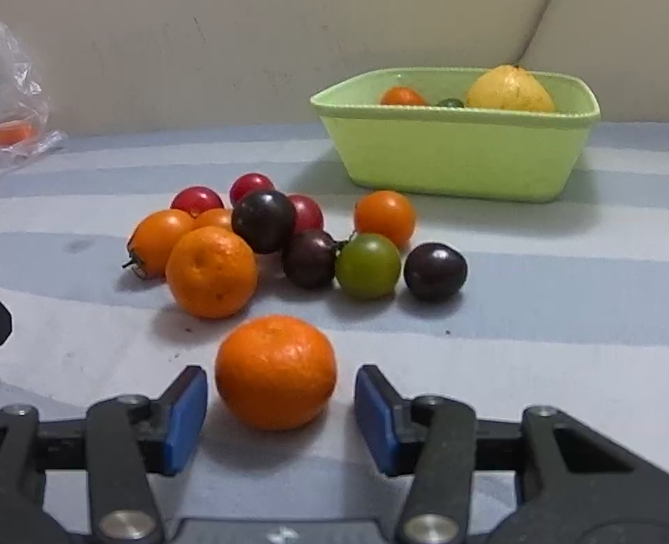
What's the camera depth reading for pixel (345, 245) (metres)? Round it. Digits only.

0.22

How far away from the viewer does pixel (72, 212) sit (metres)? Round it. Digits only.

0.34

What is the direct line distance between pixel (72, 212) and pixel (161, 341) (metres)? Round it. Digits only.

0.19

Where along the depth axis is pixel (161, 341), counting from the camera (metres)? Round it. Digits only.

0.21

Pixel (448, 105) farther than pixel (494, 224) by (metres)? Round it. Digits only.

0.13

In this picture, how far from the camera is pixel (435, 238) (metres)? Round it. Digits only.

0.26

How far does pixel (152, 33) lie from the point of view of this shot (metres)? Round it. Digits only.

0.47

